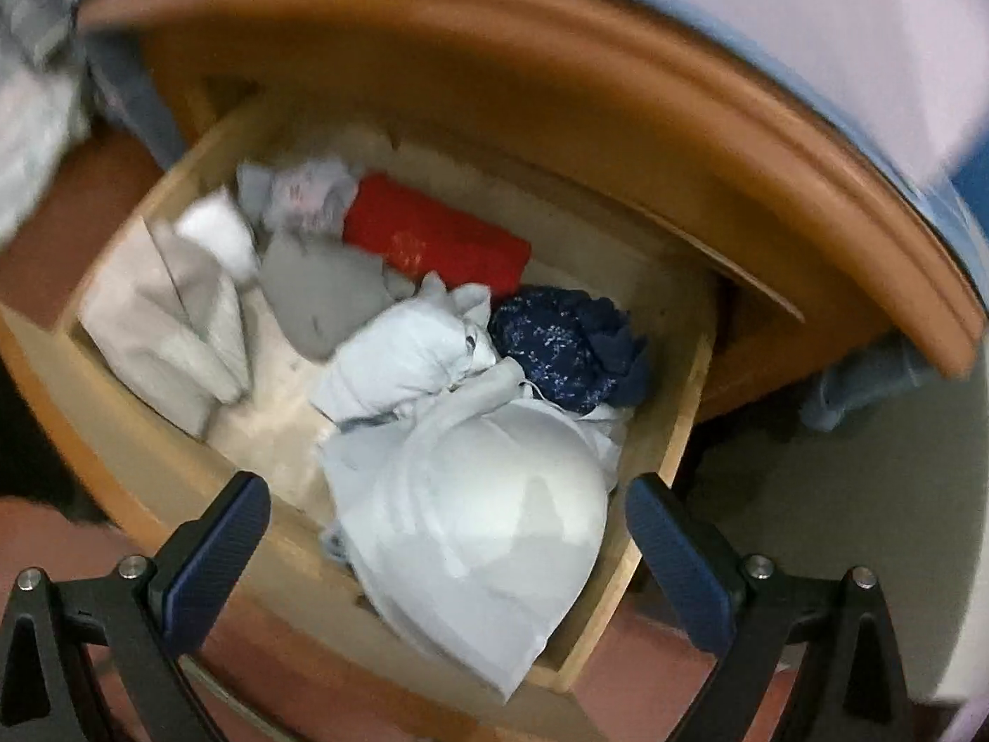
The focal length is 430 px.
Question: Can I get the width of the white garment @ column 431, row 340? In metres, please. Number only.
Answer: 0.054

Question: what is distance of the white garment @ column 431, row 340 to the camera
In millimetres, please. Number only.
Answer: 240

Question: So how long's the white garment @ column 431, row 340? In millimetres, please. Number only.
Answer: 128

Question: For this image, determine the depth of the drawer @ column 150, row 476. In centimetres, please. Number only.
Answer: 16.0

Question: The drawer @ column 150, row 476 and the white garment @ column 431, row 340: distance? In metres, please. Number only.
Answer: 0.165

